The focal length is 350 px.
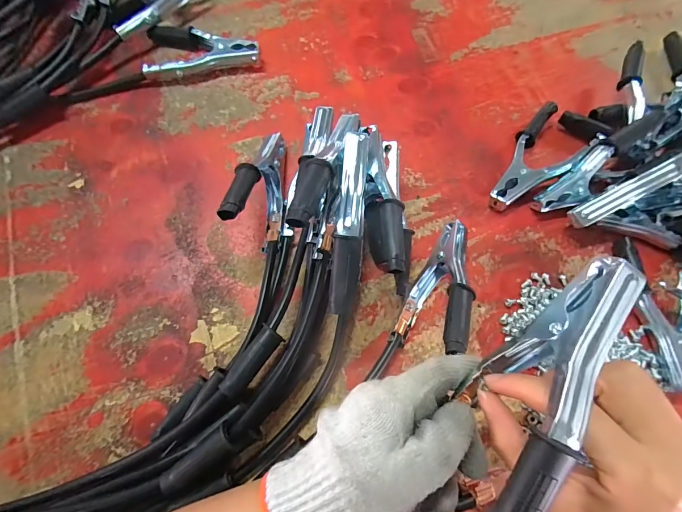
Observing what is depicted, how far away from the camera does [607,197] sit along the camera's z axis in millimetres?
335

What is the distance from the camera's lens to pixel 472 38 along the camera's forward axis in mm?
476

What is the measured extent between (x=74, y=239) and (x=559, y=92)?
59.5 centimetres

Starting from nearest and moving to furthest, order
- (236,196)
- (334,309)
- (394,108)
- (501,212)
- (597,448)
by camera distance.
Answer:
(597,448) < (334,309) < (236,196) < (501,212) < (394,108)

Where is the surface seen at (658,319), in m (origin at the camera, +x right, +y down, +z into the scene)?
(0.300, 0.060, 0.329)

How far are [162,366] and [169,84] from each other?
348 mm

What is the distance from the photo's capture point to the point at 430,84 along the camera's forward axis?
0.44 meters

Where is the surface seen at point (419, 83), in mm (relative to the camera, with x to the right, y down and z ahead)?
(100, -220, 444)

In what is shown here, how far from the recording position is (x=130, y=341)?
0.32m

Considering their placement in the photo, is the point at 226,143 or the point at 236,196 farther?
the point at 226,143

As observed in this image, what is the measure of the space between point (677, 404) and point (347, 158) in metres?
0.38

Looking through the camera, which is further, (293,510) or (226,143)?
(226,143)

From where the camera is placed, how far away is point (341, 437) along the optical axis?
0.640ft

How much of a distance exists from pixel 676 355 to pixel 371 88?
1.381 feet

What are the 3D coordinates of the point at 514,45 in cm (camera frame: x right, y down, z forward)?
(23.6, -28.8, 47.4)

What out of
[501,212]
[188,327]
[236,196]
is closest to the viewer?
[236,196]

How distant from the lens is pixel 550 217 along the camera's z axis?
380mm

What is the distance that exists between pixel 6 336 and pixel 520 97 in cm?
61.0

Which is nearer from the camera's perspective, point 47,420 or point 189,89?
point 47,420

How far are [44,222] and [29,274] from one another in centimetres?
5.6

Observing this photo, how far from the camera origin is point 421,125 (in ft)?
1.39

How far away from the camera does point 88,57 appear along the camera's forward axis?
17.12 inches

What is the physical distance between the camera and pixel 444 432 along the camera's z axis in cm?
19.1
